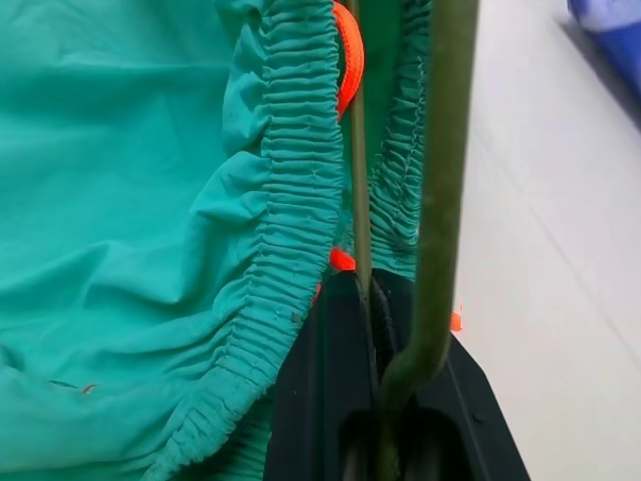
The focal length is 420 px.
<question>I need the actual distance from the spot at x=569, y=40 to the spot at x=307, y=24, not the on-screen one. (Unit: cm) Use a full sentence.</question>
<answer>The distance separating the spot at x=569, y=40 and the spot at x=307, y=24 is roughly 45.2 centimeters.</answer>
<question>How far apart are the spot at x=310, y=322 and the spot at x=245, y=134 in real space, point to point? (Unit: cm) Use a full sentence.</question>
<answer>distance from the spot at x=310, y=322 to the spot at x=245, y=134 is roughly 4.7 centimeters</answer>
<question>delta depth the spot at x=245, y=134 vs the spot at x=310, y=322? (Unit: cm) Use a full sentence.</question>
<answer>Relative to the spot at x=310, y=322, the spot at x=245, y=134 is further back by 2.2 centimeters.</answer>
